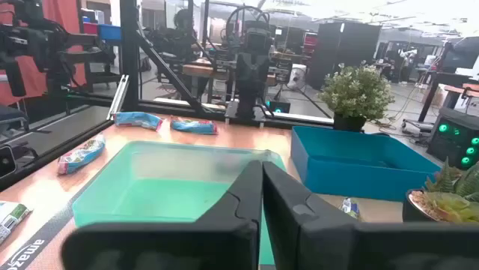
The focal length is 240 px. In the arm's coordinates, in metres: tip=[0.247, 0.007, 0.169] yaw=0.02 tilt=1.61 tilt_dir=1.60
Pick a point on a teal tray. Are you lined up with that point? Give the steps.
Teal tray: pixel (162, 182)
Where the gripper would land if lowered straight down: below the picture
Gap right in the picture ≈ -0.128 m
Gap up in the picture ≈ 0.277 m
Picture right, in the arm's axes = (cos(yaw), sin(yaw)) = (cos(0.02), sin(0.02)) = (1.000, 0.020)
Picture up, in the arm's axes = (-sin(yaw), cos(yaw)) = (-0.020, 1.000)
Move = gap right × picture right + gap up × picture up = -0.128 × (1.000, 0.020) + 0.277 × (-0.020, 1.000) = (-0.134, 0.274) m
New position = tip + move = (0.247, 0.007) + (-0.134, 0.274) = (0.113, 0.281) m
Length of the move = √((-0.134)² + 0.274²) = 0.305 m
Lined up (within 0.02 m)? 0.305 ≥ 0.02, so no
